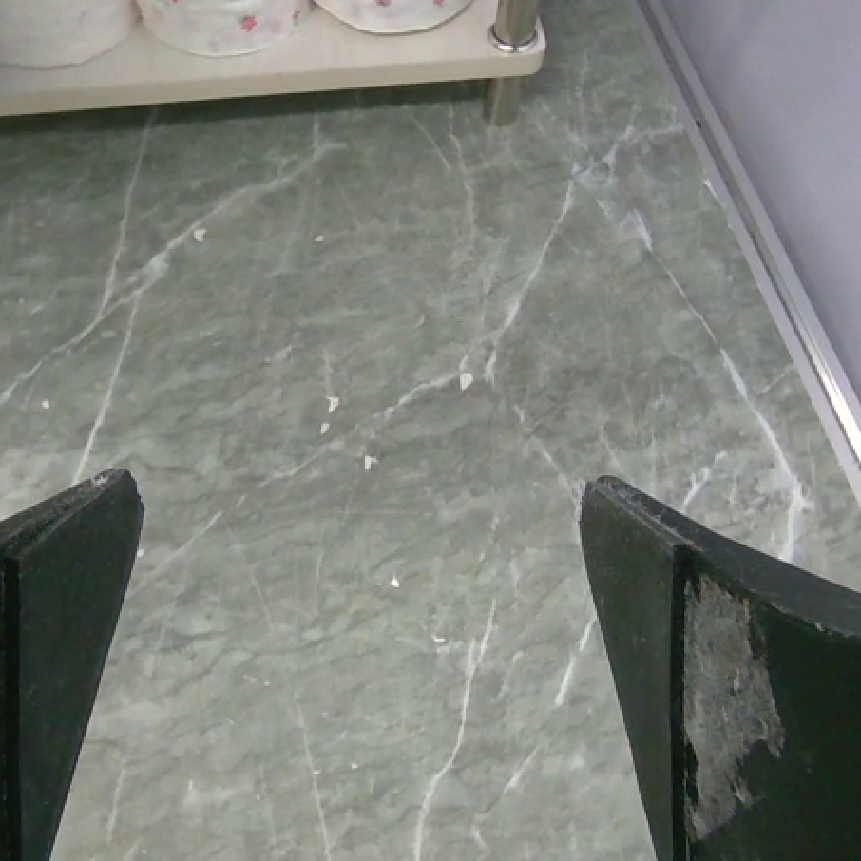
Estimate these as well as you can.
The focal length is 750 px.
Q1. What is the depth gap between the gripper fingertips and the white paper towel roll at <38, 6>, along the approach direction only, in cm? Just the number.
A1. 34.8

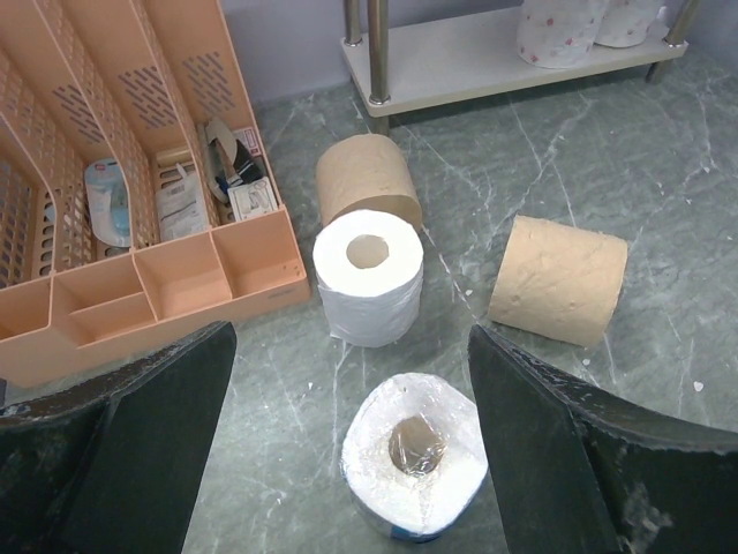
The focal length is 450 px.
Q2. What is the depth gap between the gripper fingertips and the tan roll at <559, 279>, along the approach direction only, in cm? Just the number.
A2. 18.6

